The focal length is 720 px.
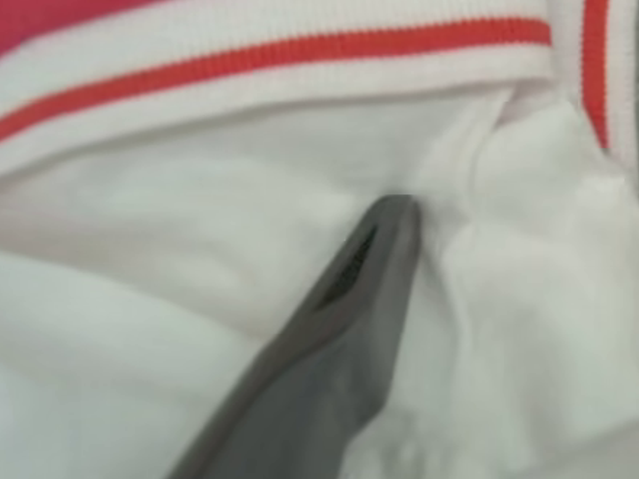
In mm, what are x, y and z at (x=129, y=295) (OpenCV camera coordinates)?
(-25, 7, 111)

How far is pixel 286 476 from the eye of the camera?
7.5 cm

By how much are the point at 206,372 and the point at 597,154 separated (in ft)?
0.198

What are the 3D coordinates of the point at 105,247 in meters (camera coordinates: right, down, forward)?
(-0.030, 0.001, 0.116)

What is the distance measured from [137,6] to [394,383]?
0.062m

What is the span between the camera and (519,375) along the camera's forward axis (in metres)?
0.092

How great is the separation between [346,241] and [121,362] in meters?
0.037

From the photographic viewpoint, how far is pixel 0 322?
118 mm

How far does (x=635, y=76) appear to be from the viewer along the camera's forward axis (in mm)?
90

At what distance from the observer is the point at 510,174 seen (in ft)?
0.302

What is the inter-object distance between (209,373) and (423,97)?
0.155 ft

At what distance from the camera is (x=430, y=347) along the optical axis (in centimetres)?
9.8

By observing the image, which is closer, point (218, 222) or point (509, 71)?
point (509, 71)

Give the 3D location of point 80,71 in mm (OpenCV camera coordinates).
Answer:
(-32, -24, 110)

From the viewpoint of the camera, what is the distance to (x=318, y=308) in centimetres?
8.8

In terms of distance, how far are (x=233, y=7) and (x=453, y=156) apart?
0.036m

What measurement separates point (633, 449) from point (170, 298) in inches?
2.64

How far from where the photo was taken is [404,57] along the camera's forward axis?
0.093 m

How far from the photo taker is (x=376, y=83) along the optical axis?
9.5 centimetres
